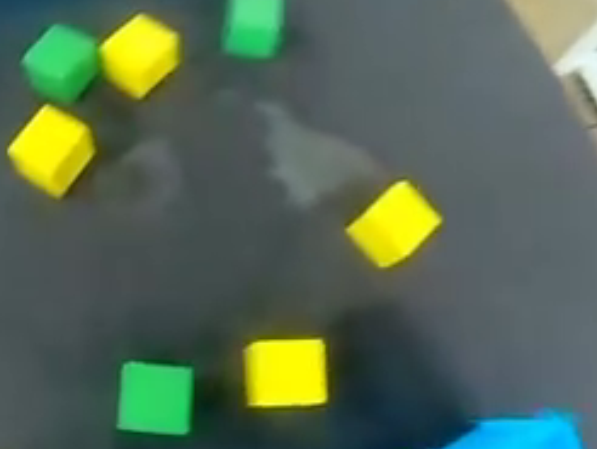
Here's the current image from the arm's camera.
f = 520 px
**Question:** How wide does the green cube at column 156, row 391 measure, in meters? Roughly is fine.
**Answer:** 0.03 m

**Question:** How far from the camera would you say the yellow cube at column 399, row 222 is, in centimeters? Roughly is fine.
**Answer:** 25 cm

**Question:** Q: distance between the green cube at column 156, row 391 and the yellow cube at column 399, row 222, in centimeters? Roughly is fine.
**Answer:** 14 cm

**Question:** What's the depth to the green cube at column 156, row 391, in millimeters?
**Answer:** 216 mm

